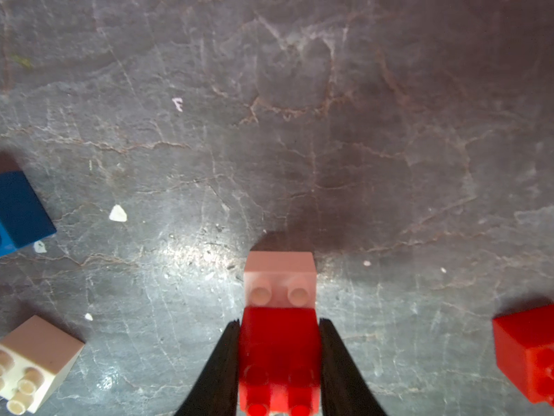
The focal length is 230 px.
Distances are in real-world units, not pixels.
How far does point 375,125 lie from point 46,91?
0.145 meters

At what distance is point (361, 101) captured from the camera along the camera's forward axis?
9.9 centimetres

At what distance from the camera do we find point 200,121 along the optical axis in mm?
102

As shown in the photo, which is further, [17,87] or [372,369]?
[372,369]

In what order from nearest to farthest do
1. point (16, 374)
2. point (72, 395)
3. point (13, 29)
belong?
point (13, 29) < point (16, 374) < point (72, 395)

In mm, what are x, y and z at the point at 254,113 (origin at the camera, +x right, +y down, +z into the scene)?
(-10, -39, 101)

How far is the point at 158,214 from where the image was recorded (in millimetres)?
114

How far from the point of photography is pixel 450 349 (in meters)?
0.133

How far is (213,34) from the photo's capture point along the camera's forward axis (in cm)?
9.3

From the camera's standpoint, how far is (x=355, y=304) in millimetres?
126

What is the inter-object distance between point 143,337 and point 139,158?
96 millimetres

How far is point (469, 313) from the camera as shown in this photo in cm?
12.6

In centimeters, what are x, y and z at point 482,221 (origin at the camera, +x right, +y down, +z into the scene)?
(9.7, 0.6, 11.3)

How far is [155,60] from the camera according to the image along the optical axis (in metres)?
0.096

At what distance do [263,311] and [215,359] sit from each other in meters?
0.030

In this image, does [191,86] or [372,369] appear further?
[372,369]

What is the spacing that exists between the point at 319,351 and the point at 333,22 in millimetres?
118

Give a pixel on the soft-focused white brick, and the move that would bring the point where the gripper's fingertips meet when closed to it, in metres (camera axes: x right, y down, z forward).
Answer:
(280, 277), offset (0.002, -0.021, 0.006)

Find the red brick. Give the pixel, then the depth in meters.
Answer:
(280,360), 0.086 meters
